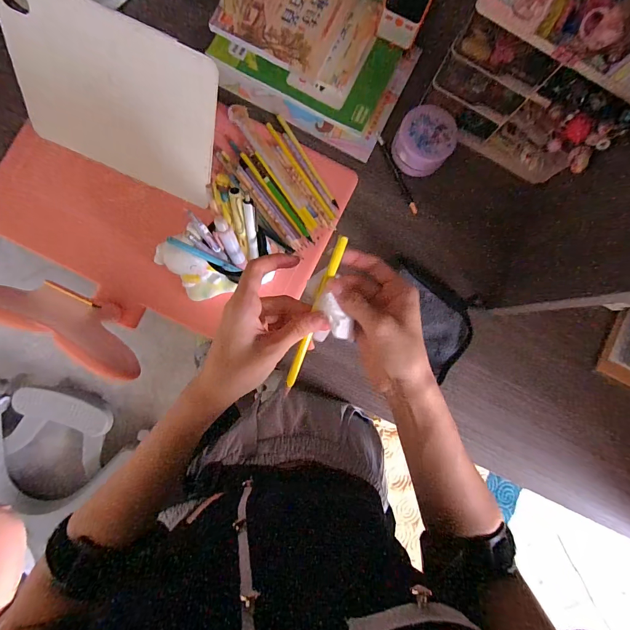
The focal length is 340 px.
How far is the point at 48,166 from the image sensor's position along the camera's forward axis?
0.49 meters

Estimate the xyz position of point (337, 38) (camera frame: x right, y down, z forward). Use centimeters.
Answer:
(3.3, -40.6, 50.2)

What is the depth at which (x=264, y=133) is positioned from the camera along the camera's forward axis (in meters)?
0.51

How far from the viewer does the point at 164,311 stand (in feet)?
1.73

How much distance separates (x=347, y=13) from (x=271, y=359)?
0.54m

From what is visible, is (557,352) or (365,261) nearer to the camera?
(365,261)

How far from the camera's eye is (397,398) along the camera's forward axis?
0.928 ft

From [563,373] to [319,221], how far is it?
1.487 ft

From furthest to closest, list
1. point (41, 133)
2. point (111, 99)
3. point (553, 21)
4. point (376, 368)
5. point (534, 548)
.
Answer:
point (534, 548)
point (41, 133)
point (111, 99)
point (553, 21)
point (376, 368)

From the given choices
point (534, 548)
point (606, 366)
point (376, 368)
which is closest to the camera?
point (376, 368)

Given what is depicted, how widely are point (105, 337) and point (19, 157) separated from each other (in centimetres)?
31.8

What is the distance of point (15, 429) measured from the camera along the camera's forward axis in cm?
107.9

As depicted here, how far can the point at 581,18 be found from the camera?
1.142ft

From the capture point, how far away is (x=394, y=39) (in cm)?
51.3

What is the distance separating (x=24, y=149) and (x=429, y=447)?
0.65 m

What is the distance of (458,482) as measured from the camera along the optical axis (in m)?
0.29

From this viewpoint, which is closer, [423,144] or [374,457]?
[374,457]

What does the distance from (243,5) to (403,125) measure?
28.5 centimetres

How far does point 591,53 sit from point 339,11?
336mm

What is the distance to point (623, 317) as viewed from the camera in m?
0.52

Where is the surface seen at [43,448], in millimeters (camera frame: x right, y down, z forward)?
(-890, 439, 1122)

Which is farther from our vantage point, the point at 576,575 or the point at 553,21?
the point at 576,575

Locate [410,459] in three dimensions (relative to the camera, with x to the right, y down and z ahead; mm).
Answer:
(86, 129, 307)
